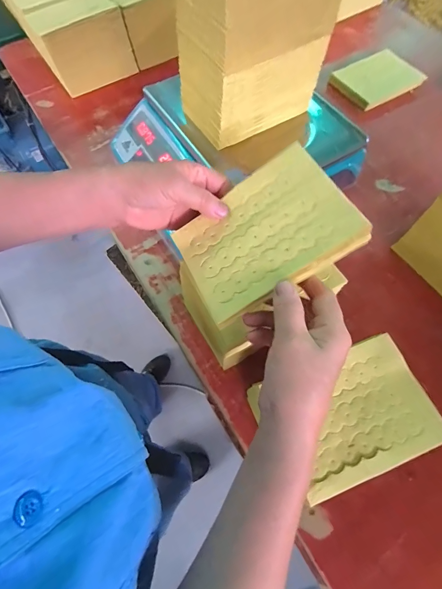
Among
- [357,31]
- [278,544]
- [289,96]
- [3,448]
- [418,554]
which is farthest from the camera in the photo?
[357,31]

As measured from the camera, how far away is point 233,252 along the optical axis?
0.31m

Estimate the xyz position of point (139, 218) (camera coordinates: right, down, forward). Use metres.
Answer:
(-0.087, -0.080, 0.332)

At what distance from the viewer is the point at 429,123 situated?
0.61 metres

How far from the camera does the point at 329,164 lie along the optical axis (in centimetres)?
45.1

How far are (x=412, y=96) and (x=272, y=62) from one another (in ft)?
1.44

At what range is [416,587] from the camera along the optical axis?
1.051 ft

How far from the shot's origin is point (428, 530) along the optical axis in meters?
0.34

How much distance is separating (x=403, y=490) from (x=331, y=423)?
0.458 feet

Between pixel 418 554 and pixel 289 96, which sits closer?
pixel 418 554

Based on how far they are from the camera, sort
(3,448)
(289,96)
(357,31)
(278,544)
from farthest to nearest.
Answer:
(357,31) → (289,96) → (278,544) → (3,448)

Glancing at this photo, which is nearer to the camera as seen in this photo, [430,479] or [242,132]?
[430,479]

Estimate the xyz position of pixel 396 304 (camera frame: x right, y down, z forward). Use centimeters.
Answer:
(25.9, 1.4, 45.9)

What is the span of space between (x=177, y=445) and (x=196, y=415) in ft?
0.43

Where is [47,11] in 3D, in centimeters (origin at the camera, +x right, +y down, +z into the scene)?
(-35.1, -57.4, 63.4)

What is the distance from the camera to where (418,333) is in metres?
0.44

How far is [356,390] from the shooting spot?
13.16 inches

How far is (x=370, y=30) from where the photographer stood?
75.9 cm

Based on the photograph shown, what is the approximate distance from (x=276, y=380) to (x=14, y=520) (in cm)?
17.5

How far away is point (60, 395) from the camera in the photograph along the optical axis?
19.8 centimetres

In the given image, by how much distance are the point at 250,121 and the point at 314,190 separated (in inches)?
8.34

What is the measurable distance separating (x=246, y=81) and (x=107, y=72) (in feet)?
1.48

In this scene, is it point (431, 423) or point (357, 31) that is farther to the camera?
point (357, 31)
